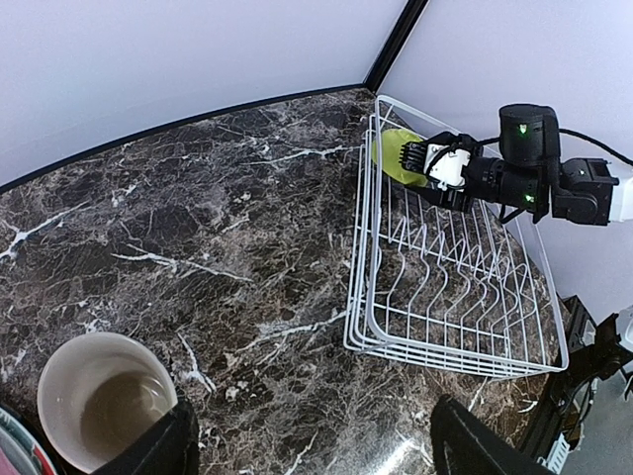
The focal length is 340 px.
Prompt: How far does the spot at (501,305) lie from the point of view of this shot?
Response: 19.9 inches.

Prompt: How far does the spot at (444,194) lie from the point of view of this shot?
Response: 16.3 inches.

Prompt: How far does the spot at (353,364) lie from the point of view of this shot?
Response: 14.7 inches.

